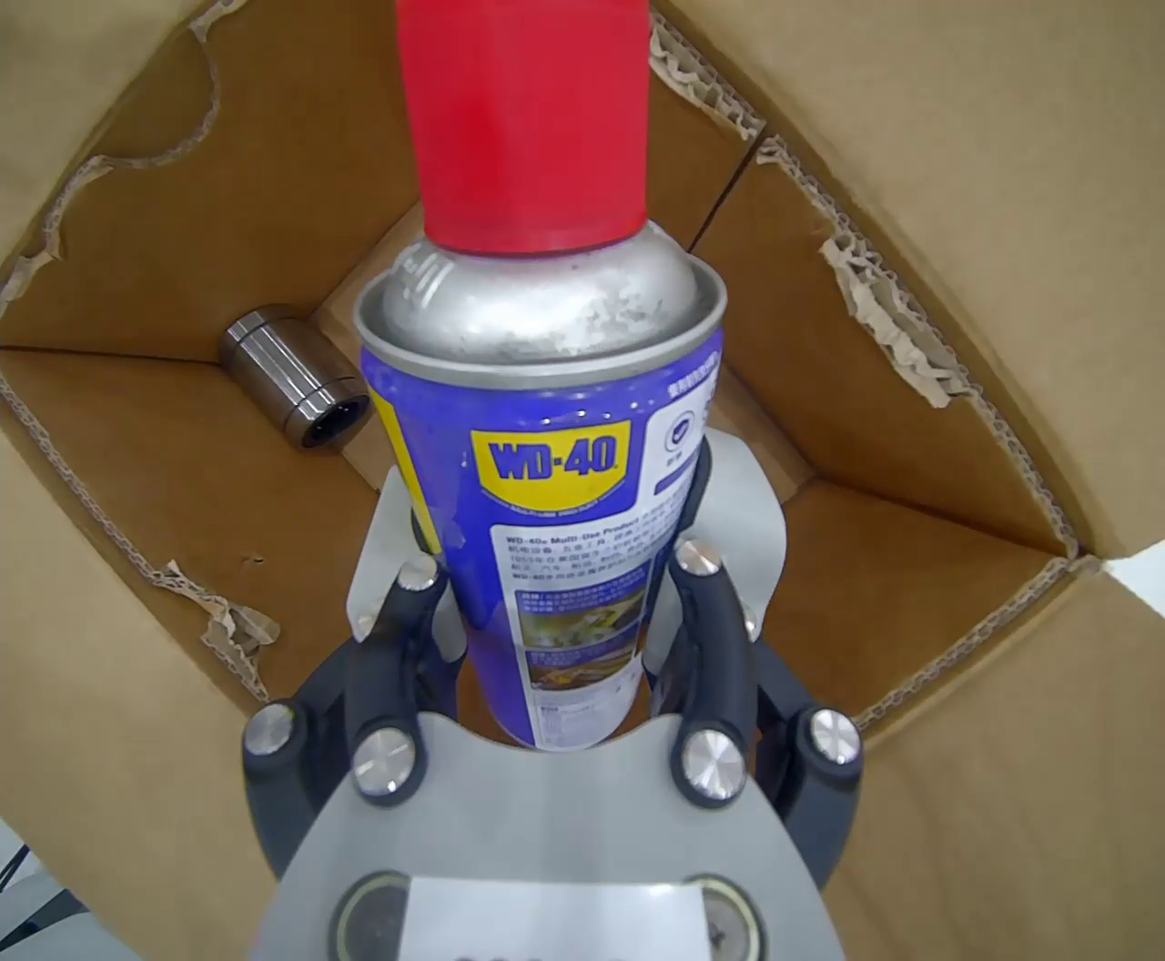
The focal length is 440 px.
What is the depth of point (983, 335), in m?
0.10
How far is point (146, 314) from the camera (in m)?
0.19
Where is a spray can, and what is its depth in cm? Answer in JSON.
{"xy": [546, 438], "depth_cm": 6.0}
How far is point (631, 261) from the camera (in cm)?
6.2
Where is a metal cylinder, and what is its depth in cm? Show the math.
Position in the image: (291, 378)
Endpoints: (261, 408), (332, 344)
Apparent size = sqrt((332 - 261)^2 + (408 - 344)^2) = 96 px
Real size ≈ 5.3 cm
Distance from the camera = focal length * real size / apparent size = 440 * 5.3 / 96 = 24.3 cm
